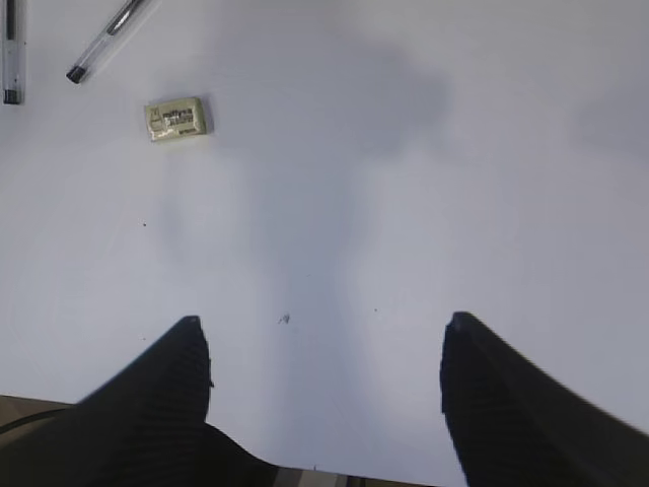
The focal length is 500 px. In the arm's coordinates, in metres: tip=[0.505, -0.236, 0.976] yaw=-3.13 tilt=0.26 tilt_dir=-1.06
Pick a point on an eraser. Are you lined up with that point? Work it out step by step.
Eraser: pixel (178, 119)
Spot straight below the gripper: (354, 206)
Error right in the picture: about -0.104 m
Error up in the picture: about 0.052 m
Picture right, in the arm's axes = (cos(yaw), sin(yaw)) = (cos(-3.13), sin(-3.13)) = (-1.000, -0.012)
Picture up, in the arm's axes = (-sin(yaw), cos(yaw)) = (0.012, -1.000)
Move = error right * picture right + error up * picture up = -0.104 * (-1.000, -0.012) + 0.052 * (0.012, -1.000) = (0.105, -0.051) m
Target = tip + move = (0.505, -0.236) + (0.105, -0.051) = (0.610, -0.287) m
Distance to move = sqrt(0.105^2 + (-0.051)^2) = 0.117 m
Lined up (within 0.02 m)? 0.117 >= 0.02, so no
